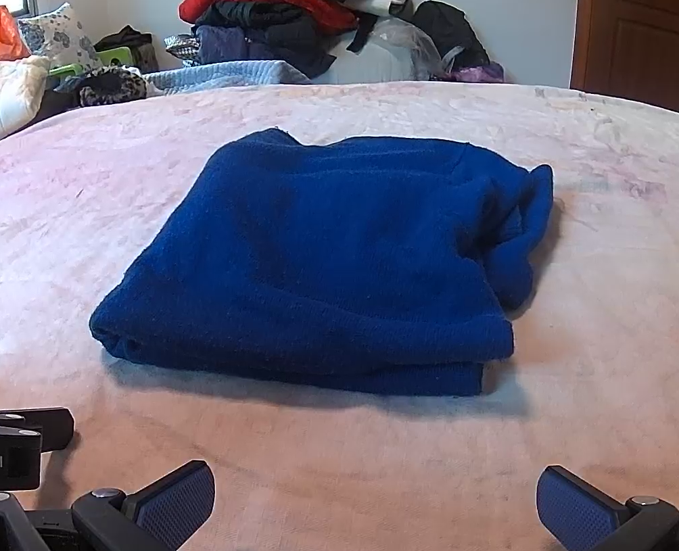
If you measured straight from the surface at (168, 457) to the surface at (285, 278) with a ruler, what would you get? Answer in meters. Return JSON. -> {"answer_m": 0.099}
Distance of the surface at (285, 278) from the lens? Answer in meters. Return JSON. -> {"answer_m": 0.241}
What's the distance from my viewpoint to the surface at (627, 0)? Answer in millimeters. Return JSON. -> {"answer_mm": 1802}
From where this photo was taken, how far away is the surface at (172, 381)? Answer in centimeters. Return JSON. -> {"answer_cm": 22.7}
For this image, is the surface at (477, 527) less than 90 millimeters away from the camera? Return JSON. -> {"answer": false}
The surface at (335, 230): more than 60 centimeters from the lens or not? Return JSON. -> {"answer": false}
